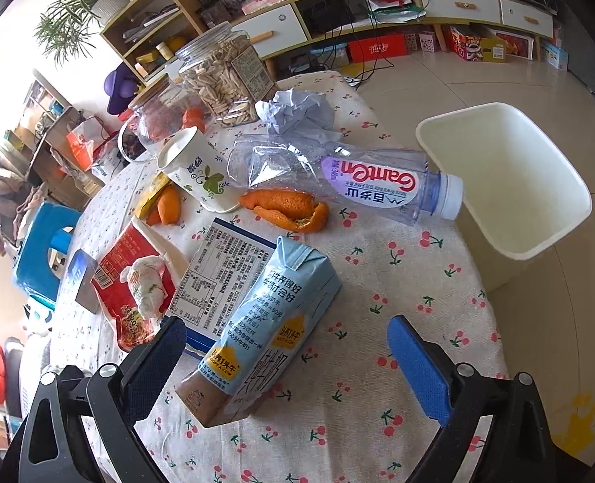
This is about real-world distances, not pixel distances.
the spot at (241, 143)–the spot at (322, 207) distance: 3.0 inches
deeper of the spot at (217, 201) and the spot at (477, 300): the spot at (217, 201)
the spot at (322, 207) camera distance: 7.0 inches
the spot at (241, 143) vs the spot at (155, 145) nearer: the spot at (241, 143)
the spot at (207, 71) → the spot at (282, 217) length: 9.3 inches
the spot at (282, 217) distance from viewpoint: 7.0 inches
